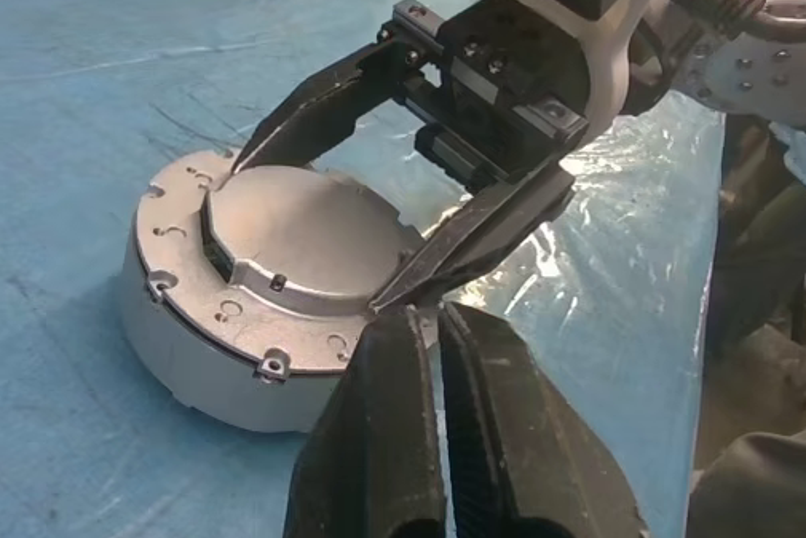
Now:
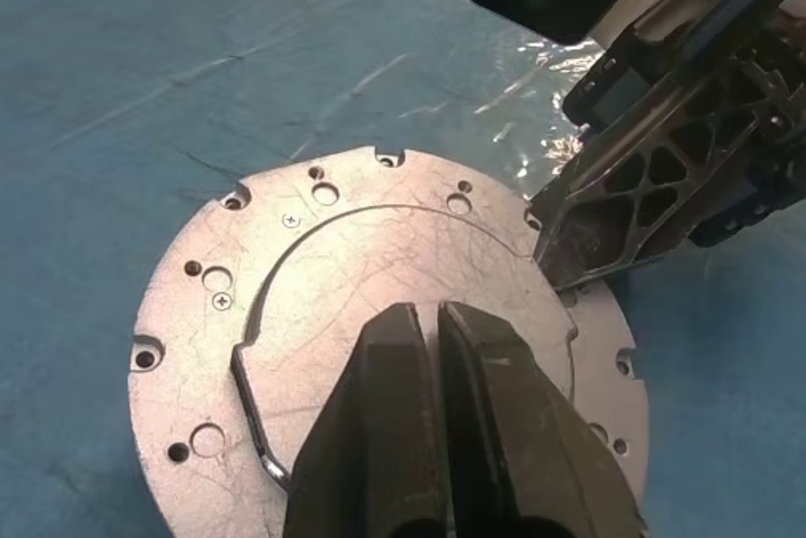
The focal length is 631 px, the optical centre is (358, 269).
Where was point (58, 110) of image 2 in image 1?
[63, 51]
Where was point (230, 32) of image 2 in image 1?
[216, 29]
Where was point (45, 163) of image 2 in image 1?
[45, 86]
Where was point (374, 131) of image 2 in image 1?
hidden
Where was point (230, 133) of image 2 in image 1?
[195, 102]
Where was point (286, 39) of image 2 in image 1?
[261, 45]
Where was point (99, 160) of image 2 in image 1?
[88, 95]
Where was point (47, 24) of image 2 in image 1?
out of view
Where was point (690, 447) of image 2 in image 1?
hidden
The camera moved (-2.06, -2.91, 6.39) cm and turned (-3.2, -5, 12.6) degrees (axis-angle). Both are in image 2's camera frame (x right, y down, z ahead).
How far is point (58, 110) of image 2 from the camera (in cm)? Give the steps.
Match in image 1: (63, 51)
Lens distortion: small
Corrected for the turn = (63, 51) rotated by (3.2, 5, -12.6) degrees = (80, 83)
Shift in y = 83 - 110 = -27 px
Pixels from centre = 83 - 269 = -186 px
Depth = (focal length × move down - pixels from centre × move ahead) / shift = (631 × (-2.91) - (-186) × 6.39) / (-27) = (-1836.21 - (-1188.54)) / (-27) = -647.67 / (-27) = 24.0 cm
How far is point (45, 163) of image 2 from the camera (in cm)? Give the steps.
Match in image 1: (45, 86)
Lens distortion: small
Corrected for the turn = (45, 86) rotated by (3.2, 5, -12.6) degrees = (72, 121)
Shift in y = 121 - 163 = -42 px
Pixels from centre = 121 - 269 = -148 px
Depth = (focal length × move down - pixels from centre × move ahead) / shift = (631 × (-2.91) - (-148) × 6.39) / (-42) = (-1836.21 - (-945.72)) / (-42) = -890.49 / (-42) = 21.2 cm
